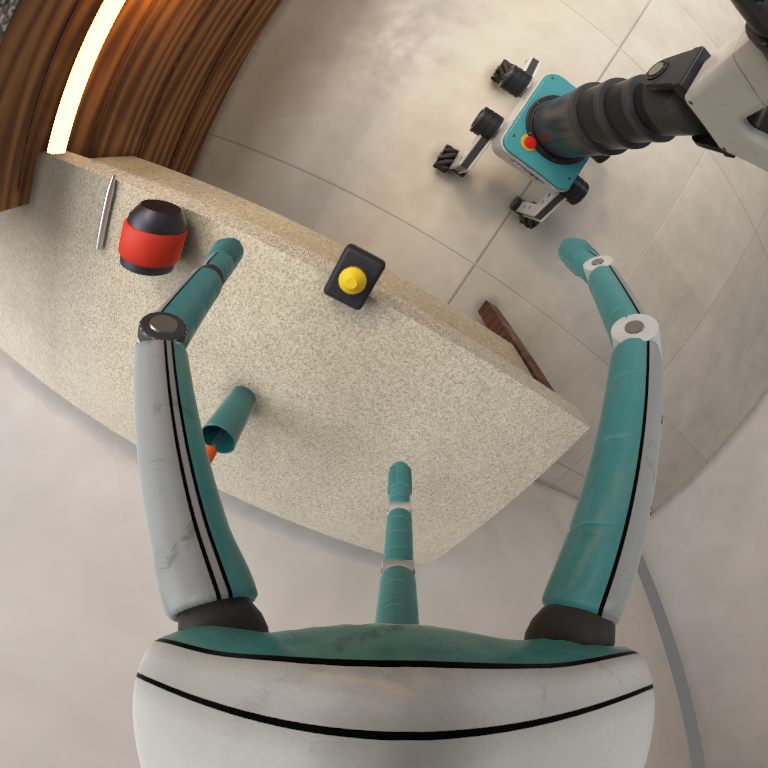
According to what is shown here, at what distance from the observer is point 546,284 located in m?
1.263

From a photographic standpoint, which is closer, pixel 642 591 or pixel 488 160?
pixel 488 160

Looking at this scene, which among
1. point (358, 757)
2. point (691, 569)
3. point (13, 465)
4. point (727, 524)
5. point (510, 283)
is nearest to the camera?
point (358, 757)

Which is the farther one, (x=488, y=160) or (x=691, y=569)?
(x=691, y=569)

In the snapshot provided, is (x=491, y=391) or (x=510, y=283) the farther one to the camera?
(x=510, y=283)

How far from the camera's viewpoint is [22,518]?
457 millimetres

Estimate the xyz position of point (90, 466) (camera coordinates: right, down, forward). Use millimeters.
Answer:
(-790, 222, 682)

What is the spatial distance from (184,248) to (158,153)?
71.7 centimetres

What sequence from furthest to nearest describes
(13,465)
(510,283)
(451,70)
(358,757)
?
(510,283) → (451,70) → (13,465) → (358,757)

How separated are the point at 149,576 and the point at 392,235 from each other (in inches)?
51.33

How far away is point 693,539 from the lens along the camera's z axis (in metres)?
1.636

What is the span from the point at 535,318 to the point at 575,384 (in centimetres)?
43.0

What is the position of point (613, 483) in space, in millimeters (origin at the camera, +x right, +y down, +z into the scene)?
(40, 17, 50)

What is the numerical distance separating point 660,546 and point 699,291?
1939 millimetres

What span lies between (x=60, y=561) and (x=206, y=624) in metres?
0.905

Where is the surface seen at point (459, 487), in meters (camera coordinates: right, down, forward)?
(0.175, 0.240, 0.769)

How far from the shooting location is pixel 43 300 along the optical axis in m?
0.544

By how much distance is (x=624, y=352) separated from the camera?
70 mm

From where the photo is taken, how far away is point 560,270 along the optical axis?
48.25 inches

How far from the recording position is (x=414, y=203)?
3.727 feet

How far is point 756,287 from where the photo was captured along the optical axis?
1.094 m

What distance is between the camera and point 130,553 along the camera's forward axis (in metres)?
0.600

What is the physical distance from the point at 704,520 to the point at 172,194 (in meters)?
3.239
